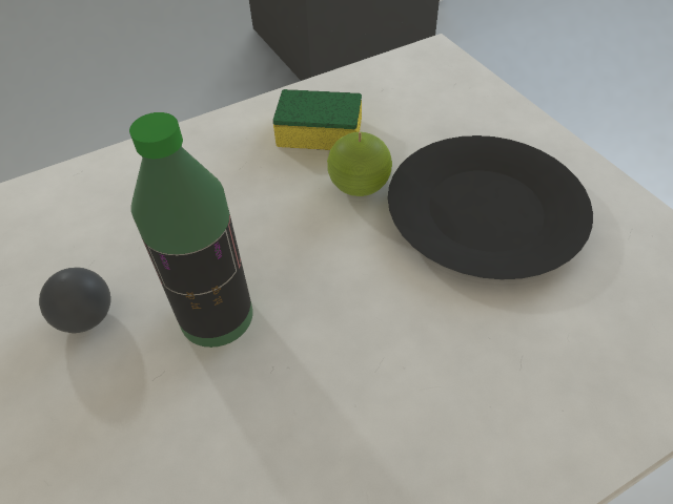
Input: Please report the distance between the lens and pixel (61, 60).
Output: Pixel (61, 60) is at a depth of 2277 mm.
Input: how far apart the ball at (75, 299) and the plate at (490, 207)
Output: The ball at (75, 299) and the plate at (490, 207) are 398 mm apart.
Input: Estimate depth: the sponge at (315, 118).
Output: From the viewpoint of this photo, the sponge at (315, 118) is 643 mm away.
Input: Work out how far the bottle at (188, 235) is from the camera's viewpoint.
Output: Looking through the camera, the bottle at (188, 235) is about 396 mm away.
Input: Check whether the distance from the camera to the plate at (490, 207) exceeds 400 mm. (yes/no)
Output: Yes.
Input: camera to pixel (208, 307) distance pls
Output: Seen from the camera, pixel (208, 307) lies at a depth of 459 mm.
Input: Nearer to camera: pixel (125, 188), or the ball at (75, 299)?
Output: Comparing pixel (125, 188) and the ball at (75, 299), the smaller distance from the camera belongs to the ball at (75, 299).
